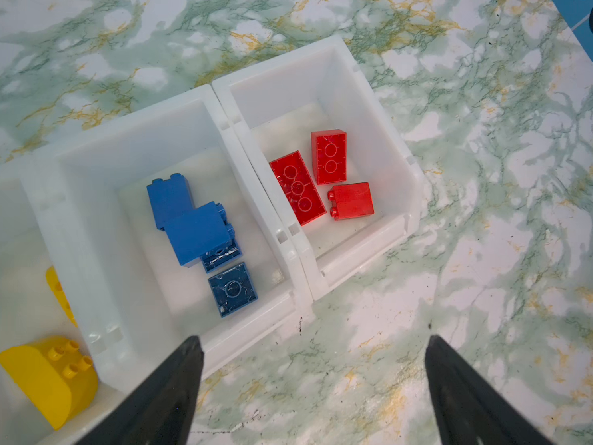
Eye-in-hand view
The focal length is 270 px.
the tall red studded brick at <329, 141> camera depth: 272mm.
the red lego at <292, 173> forward distance from tips along the approach axis: 178mm.
the tall red studded brick at <329, 141> lateral offset from jaws: 21mm to the right.
end effector lateral offset to the yellow lego at <52, 371>: 177mm to the left.
sideways offset of the red lego at <292, 173> from fingertips: 15mm to the left.
